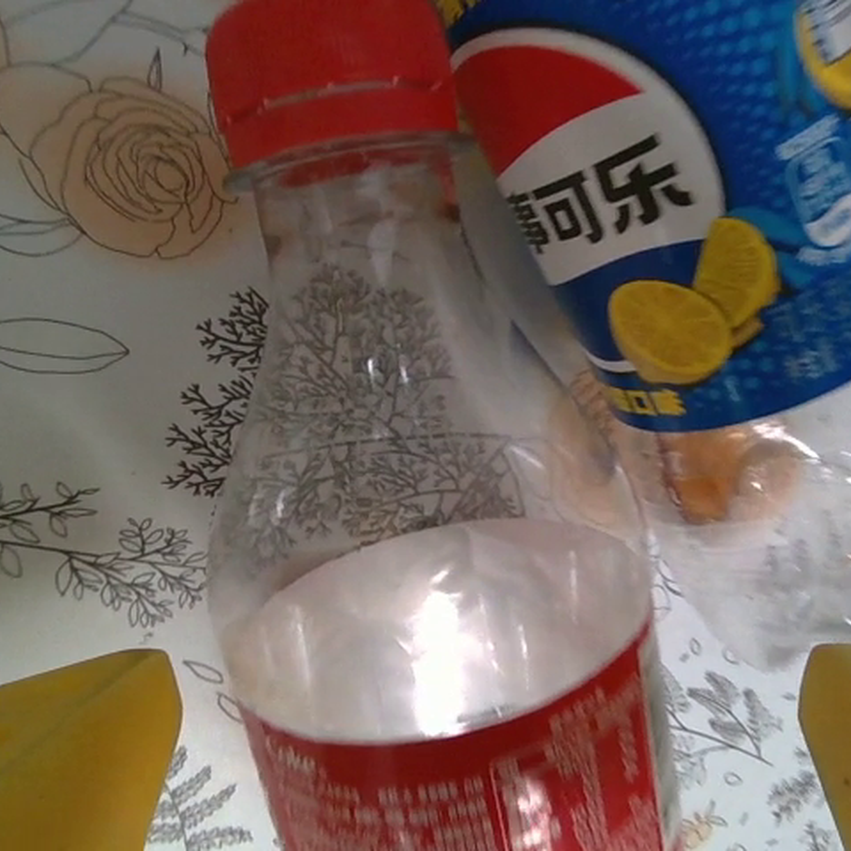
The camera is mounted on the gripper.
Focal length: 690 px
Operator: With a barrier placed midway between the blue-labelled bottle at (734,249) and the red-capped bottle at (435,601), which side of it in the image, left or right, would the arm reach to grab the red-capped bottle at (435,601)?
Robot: left
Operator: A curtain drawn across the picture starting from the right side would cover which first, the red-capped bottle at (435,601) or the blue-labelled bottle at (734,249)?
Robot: the blue-labelled bottle
